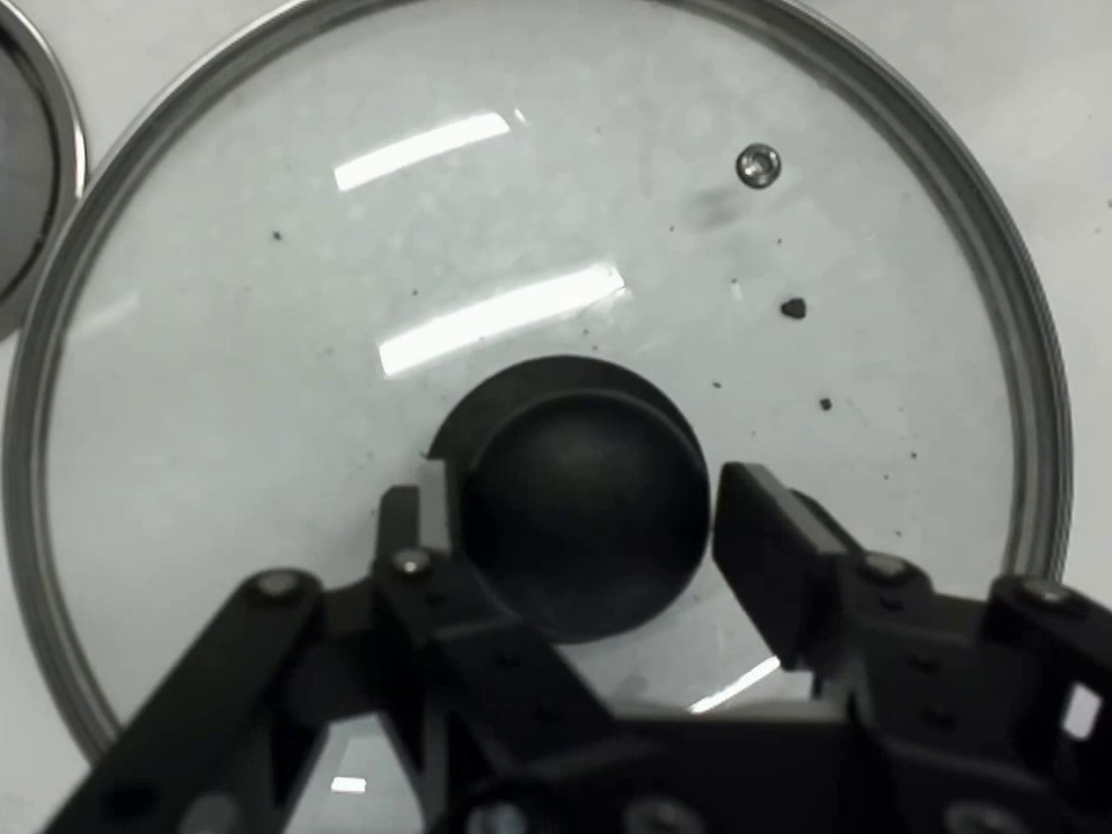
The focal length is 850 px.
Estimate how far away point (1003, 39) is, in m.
0.215
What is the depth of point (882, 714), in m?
0.089
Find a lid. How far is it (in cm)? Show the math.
Pixel: (447, 189)
Edge pixels: (9, 412), (1013, 230)
Size in the image = √((1013 − 9)² + (412 − 230)²) = 1020 px
Actual size ≈ 25.2 cm
Distance from the camera = focal length × actual size ÷ size in the image = 850 × 25.2 ÷ 1020 = 21.0 cm
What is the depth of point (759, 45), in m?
0.214
